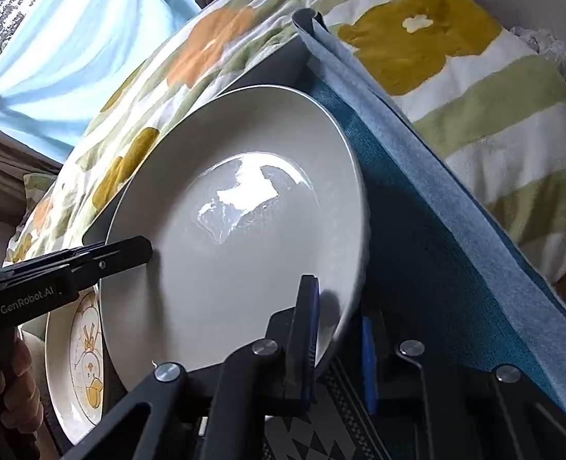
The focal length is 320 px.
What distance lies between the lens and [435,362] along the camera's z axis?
0.065 metres

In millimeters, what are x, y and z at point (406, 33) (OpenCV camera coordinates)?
(171, -287, 376)

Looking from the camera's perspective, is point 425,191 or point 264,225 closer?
point 425,191

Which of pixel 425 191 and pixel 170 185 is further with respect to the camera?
pixel 170 185

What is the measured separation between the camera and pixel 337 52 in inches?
5.02

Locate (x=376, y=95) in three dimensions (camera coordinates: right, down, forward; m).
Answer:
(0.035, -0.052, 0.112)

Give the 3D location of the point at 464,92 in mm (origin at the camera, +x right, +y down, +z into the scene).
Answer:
(206, -159, 300)

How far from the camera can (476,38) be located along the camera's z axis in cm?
30.4

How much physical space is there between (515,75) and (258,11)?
0.584 m

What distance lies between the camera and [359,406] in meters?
0.124

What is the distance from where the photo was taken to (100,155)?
0.839 meters

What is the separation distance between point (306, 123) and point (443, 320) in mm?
106

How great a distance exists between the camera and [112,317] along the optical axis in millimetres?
170

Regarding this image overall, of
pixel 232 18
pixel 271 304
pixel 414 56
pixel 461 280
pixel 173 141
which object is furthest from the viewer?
pixel 232 18

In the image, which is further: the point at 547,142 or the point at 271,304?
the point at 547,142

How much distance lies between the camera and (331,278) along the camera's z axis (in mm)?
123

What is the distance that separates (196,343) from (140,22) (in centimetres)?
136.1

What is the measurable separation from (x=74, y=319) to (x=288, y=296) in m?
0.270

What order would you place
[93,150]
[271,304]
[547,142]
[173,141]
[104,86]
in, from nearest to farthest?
[271,304], [173,141], [547,142], [93,150], [104,86]

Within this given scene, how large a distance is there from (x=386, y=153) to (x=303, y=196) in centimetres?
4.4

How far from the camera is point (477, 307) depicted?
0.109m

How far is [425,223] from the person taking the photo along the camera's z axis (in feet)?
0.423
